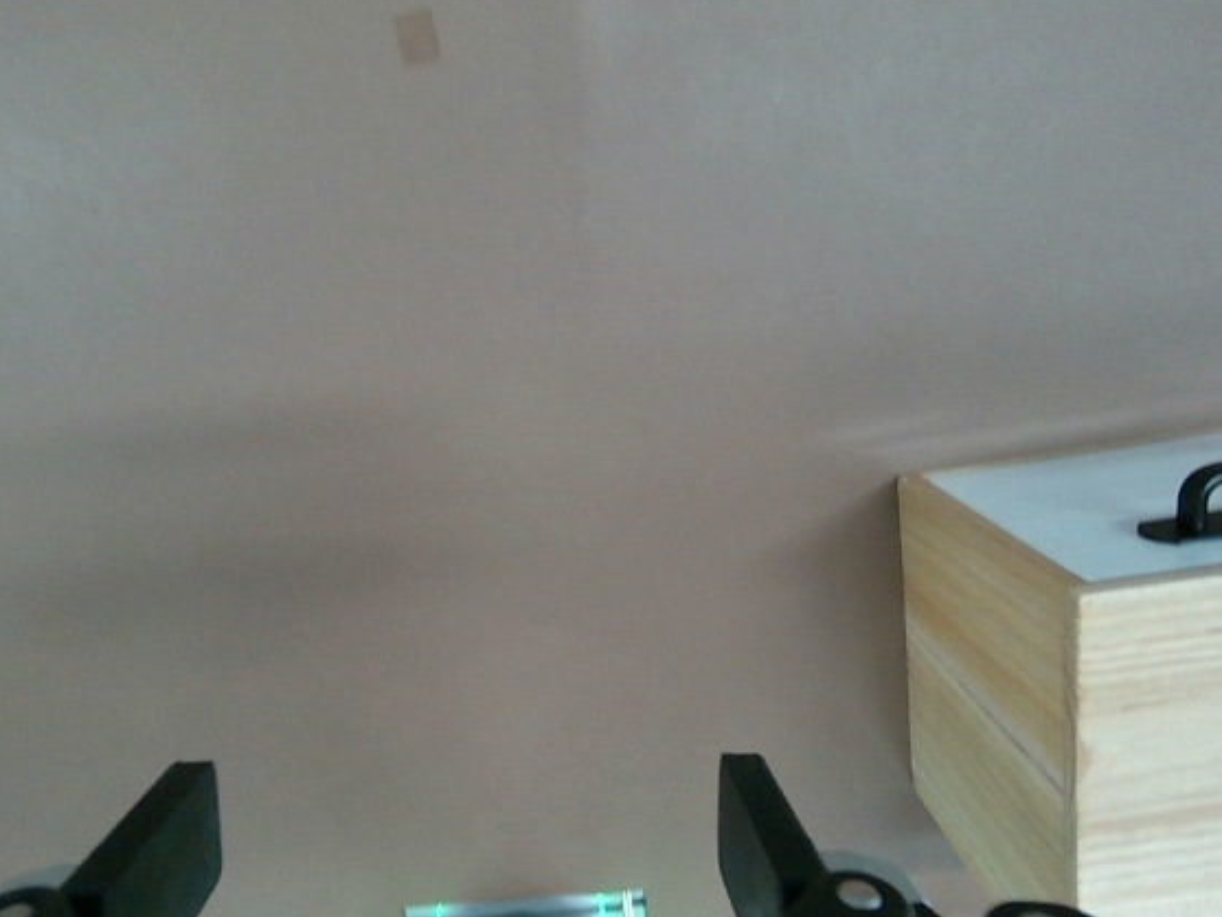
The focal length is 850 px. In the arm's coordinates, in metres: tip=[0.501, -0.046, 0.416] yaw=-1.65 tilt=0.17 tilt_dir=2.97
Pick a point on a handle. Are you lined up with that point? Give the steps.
Handle: pixel (1190, 505)
Spot straight below the gripper: (521, 383)
Offset right in the picture ≈ 0.338 m
Offset up in the picture ≈ -0.038 m
Picture right, in the arm's axes = (cos(yaw), sin(yaw)) = (cos(-1.65), sin(-1.65)) = (-0.079, -0.997)
Picture up, in the arm's axes = (-sin(yaw), cos(yaw)) = (0.997, -0.079)
Move = offset right × picture right + offset up × picture up = 0.338 × (-0.079, -0.997) + (-0.038) × (0.997, -0.079) = (-0.065, -0.334) m
New position = tip + move = (0.501, -0.046) + (-0.065, -0.334) = (0.436, -0.380) m
Length of the move = √((-0.065)² + (-0.334)²) = 0.340 m
Lined up (within 0.02 m)? 0.340 ≥ 0.02, so no
